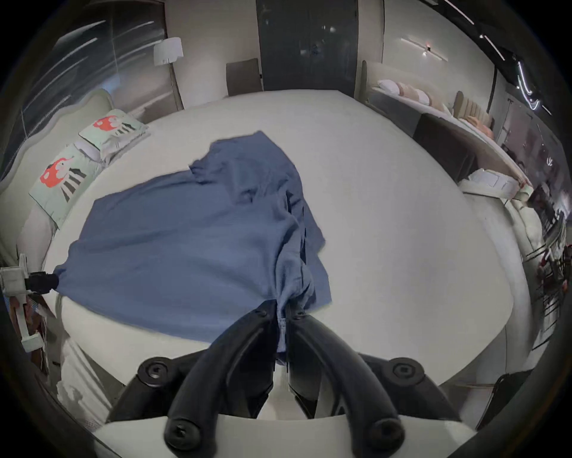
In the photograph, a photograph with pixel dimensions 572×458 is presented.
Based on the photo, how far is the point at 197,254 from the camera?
189 mm

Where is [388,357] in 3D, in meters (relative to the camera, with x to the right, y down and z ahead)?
(0.110, 0.136, 0.125)

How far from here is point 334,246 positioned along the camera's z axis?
20.5cm

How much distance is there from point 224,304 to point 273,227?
10.2 cm

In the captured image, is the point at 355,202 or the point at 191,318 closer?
the point at 191,318

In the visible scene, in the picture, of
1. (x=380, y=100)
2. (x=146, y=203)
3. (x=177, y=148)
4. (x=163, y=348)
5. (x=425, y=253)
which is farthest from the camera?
(x=380, y=100)

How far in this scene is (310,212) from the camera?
0.237 metres

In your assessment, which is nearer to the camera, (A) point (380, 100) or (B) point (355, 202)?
(B) point (355, 202)

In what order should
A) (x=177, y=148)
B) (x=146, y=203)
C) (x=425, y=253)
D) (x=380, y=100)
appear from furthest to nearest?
(x=380, y=100)
(x=177, y=148)
(x=146, y=203)
(x=425, y=253)

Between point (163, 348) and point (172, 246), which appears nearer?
point (163, 348)

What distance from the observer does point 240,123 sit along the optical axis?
488mm

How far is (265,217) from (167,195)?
20.3cm

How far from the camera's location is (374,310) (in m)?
0.158

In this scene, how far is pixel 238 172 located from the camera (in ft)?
0.930

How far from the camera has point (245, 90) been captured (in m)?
1.410

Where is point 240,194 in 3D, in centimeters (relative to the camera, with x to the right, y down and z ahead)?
(-7.0, -5.4, 25.2)

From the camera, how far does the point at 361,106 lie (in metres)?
0.652

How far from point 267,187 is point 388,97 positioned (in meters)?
2.328

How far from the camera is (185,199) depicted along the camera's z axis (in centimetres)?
24.9

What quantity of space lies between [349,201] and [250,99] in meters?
0.933

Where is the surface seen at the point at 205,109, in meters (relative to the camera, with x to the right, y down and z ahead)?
(-0.474, -0.706, 0.758)

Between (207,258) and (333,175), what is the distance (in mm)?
244

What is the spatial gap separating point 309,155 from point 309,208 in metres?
0.152
